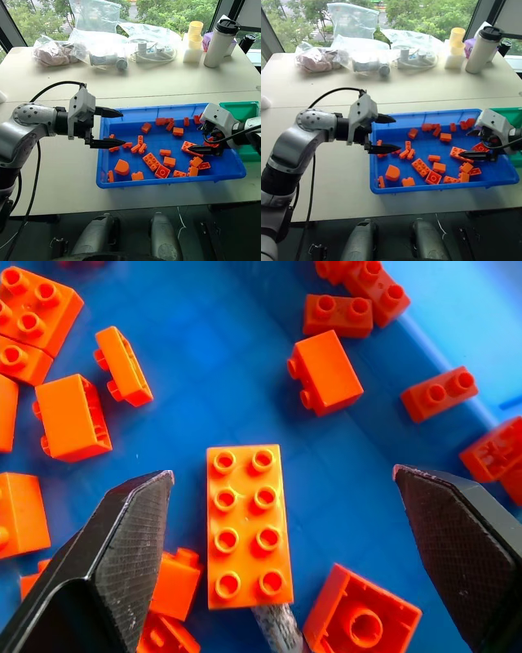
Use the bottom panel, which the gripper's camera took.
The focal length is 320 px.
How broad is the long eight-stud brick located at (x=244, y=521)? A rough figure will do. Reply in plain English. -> The estimated width of the long eight-stud brick located at (x=244, y=521) is 3 centimeters.
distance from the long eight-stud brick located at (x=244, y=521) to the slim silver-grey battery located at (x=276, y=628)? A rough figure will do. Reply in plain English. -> The distance separating the long eight-stud brick located at (x=244, y=521) and the slim silver-grey battery located at (x=276, y=628) is roughly 4 centimeters.
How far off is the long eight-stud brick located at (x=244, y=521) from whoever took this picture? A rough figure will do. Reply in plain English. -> The estimated depth of the long eight-stud brick located at (x=244, y=521) from the camera is 12 centimeters.
